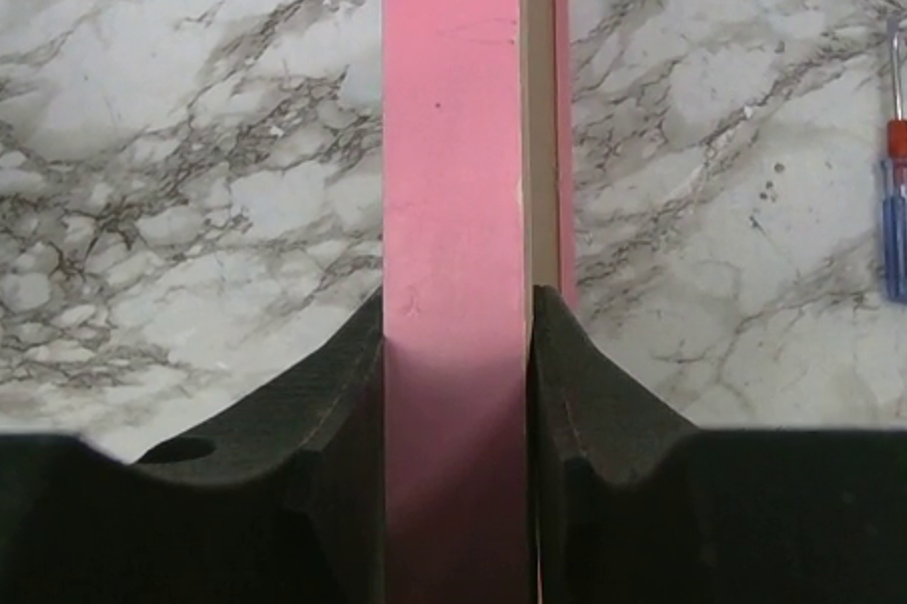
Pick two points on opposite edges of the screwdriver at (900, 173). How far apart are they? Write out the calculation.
Actual size ≈ 17.0 cm
Edges: (893, 16), (906, 301)
Apparent size = sqrt((906 - 893)^2 + (301 - 16)^2) = 285 px
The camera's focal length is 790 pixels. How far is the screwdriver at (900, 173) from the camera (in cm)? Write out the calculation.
Depth = focal length * actual size / apparent size = 790 * 17.0 / 285 = 47.1 cm
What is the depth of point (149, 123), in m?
0.47
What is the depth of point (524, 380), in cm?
11.4
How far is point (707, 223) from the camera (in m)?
0.45
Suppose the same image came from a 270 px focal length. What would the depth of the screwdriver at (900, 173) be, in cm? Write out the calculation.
Depth = focal length * actual size / apparent size = 270 * 17.0 / 285 = 16.1 cm
